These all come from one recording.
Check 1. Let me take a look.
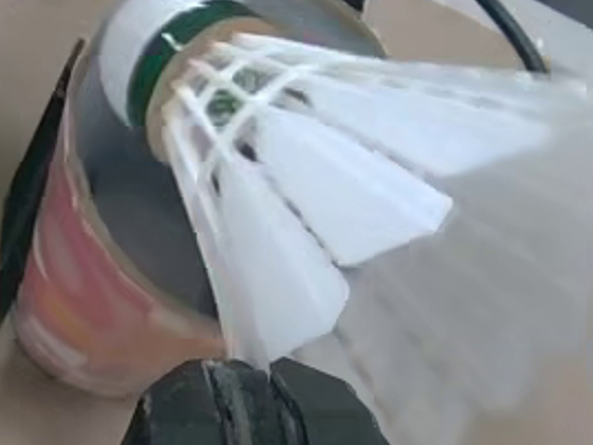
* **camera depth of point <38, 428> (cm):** 24.3
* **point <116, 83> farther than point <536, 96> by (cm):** 2.0
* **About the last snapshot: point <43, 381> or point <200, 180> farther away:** point <43, 381>
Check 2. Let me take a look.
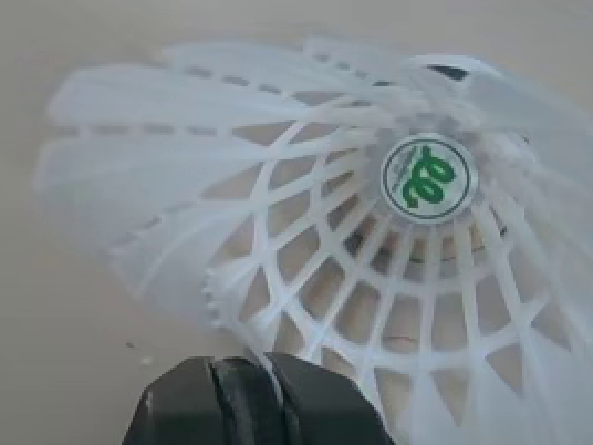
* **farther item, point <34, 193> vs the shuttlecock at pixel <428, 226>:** shuttlecock at pixel <428, 226>
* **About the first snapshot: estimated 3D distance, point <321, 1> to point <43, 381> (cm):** 15.3
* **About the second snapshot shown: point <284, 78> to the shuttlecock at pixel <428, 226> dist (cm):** 3.3
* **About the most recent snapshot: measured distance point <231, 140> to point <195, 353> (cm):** 3.6
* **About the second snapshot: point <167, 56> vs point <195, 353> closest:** point <195, 353>
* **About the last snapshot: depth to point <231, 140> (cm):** 12.9
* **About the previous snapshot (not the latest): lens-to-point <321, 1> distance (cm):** 16.2
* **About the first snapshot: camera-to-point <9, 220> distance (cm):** 24.2
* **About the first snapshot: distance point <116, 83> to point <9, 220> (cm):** 11.5
